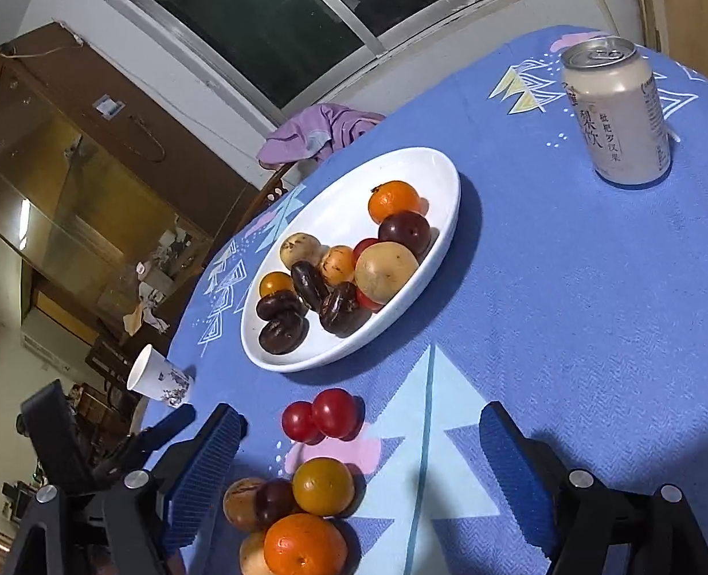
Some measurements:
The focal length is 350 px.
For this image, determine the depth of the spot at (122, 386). 1.786 m
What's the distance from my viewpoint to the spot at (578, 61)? 0.148 m
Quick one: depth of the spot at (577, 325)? 0.164 m
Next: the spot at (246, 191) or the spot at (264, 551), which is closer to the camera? the spot at (264, 551)
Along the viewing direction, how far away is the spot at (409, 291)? 0.218 m
